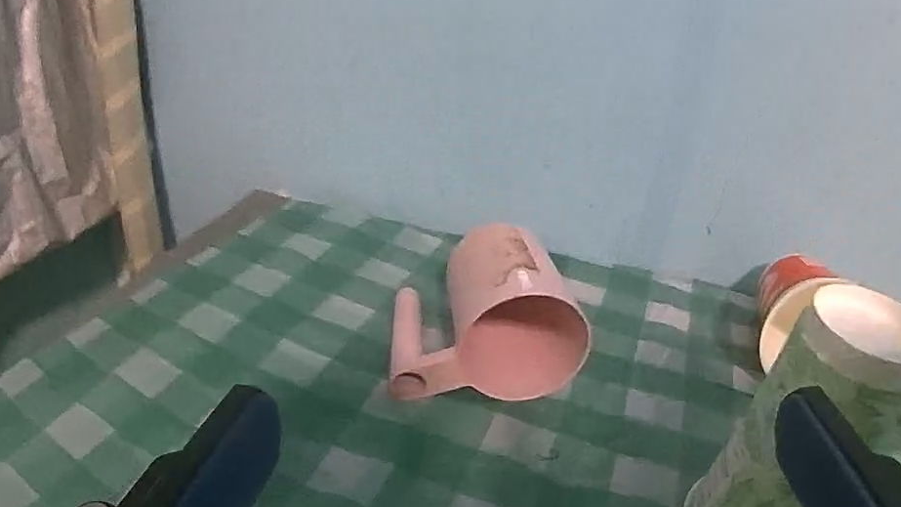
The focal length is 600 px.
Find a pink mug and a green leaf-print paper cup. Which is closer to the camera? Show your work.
Pink mug: pixel (519, 333), depth ~ 36.6 cm
Green leaf-print paper cup: pixel (856, 342), depth ~ 19.5 cm
Depths: 19.5 < 36.6
Closer: green leaf-print paper cup
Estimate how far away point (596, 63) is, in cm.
44.7
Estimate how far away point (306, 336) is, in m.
0.353
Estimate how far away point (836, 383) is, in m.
0.194
